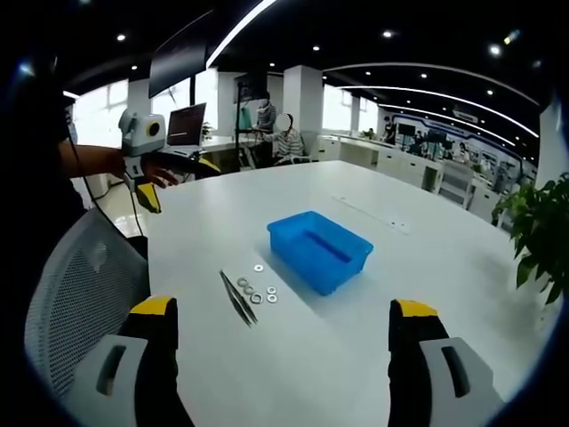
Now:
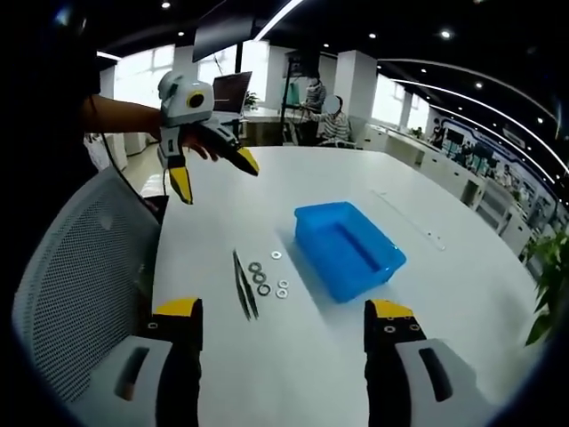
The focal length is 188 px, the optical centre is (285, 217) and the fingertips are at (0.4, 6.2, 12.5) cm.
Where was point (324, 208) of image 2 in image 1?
[291, 220]
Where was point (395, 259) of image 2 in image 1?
[363, 249]
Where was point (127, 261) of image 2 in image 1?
[125, 298]
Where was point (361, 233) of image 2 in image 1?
[328, 234]
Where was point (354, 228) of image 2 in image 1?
[321, 231]
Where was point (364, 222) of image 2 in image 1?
[330, 225]
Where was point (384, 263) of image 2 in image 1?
[354, 255]
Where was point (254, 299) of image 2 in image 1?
[250, 308]
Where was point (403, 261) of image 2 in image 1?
[370, 250]
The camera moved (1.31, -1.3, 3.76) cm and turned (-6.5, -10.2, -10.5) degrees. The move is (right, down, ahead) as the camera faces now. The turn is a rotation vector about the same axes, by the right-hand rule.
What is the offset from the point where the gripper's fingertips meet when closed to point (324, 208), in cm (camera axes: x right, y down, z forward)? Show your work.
In image 1: (291, 220)
Lens distortion: small
With the camera's turn undone = (291, 220) rotated by (6.5, 10.2, 10.5) degrees = (326, 203)
Disparity in y = 203 − 208 = -5 px, too small to triangulate
Depth by eye ≈ 33.7 cm
Right of the camera = (x − centre x) × depth / focal length = (324 − 285) × 33.7 / 188 = 7.0 cm
Down from the camera = (y − centre y) × depth / focal length = (208 − 217) × 33.7 / 188 = -1.6 cm
Offset = (right, down, depth) − fingertips = (7.0, -1.6, 33.7) − (0.4, 6.2, 12.5) = (6.6, -7.8, 21.2) cm
Would closing now pinch that exact spot? no
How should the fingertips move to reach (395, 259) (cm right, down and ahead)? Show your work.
In image 1: (363, 249)
Lens distortion: too large to triangulate
Depth by eye ≈ 25.3 cm
Right of the camera ≈ 17.1 cm
Down from the camera ≈ 6.5 cm
Offset = (right, down, depth) − fingertips = (17.1, 6.5, 25.3) − (0.4, 6.2, 12.5) = (16.7, 0.3, 12.8) cm
Would closing now pinch that exact spot? no
